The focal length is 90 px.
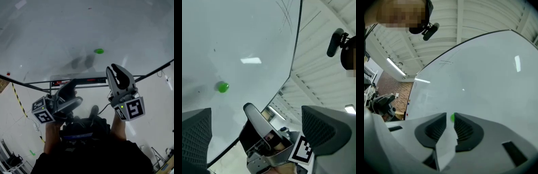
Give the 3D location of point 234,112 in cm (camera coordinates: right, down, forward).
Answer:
(-13.4, 10.7, 37.0)

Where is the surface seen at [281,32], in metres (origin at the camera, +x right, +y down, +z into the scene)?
(0.052, -0.204, 0.318)

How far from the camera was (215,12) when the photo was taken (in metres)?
0.107

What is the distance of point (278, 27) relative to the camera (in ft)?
0.921

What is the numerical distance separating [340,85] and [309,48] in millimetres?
1203

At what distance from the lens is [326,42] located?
153.1 centimetres

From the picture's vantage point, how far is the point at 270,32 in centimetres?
26.2

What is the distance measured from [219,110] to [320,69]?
235.3 cm

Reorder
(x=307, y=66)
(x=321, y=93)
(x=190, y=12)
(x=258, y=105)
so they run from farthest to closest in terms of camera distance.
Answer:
(x=321, y=93), (x=307, y=66), (x=258, y=105), (x=190, y=12)

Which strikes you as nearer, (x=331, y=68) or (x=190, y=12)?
(x=190, y=12)

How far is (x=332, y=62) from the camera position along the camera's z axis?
5.824 feet

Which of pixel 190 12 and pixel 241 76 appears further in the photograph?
pixel 241 76

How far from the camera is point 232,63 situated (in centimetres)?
21.4

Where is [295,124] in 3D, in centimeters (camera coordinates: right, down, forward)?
(148.3, 211.2, 527.5)

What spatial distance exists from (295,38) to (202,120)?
554 mm

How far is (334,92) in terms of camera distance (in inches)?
92.36

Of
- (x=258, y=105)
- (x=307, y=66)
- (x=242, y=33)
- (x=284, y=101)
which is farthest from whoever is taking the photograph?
(x=284, y=101)

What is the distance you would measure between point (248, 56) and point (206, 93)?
0.146 m

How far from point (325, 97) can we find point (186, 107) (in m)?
3.160

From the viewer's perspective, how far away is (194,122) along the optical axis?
0.078m

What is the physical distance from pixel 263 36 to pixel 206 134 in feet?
0.855

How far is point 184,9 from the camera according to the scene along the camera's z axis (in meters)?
0.070

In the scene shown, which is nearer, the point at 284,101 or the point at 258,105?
the point at 258,105
